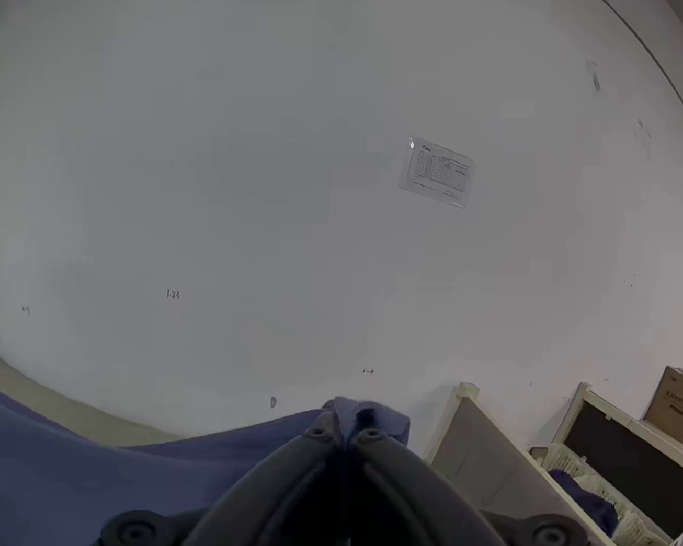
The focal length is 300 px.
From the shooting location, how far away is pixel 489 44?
0.762 metres

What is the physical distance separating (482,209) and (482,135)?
0.242 m

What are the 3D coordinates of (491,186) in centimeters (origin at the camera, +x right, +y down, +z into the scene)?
(47.8, -28.2, 85.4)

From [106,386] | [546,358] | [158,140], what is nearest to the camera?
[158,140]

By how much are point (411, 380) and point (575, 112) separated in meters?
1.262

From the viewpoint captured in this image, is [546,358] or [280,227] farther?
[546,358]

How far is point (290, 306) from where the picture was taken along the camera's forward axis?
2.663ft

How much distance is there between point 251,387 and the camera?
2.719 ft

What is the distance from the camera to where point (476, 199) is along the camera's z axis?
85.2cm

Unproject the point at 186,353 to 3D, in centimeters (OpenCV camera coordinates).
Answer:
(-45.6, 23.3, 77.9)

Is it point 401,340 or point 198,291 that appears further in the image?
point 401,340

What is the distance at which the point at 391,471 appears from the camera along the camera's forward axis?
67mm

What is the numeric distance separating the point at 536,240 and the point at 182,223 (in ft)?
3.738

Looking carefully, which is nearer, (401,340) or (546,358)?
(401,340)

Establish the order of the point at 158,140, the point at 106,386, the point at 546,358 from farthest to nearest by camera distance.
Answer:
the point at 546,358 → the point at 106,386 → the point at 158,140

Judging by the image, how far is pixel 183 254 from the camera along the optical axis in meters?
0.737

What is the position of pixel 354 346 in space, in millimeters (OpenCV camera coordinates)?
(39, 217, 864)

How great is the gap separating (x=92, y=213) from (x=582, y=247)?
174.5cm

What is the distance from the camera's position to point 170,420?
0.794 m

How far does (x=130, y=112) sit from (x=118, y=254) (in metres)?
0.411

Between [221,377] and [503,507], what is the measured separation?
0.860 m

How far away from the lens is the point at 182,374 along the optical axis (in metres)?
0.784

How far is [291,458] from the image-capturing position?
0.246 ft
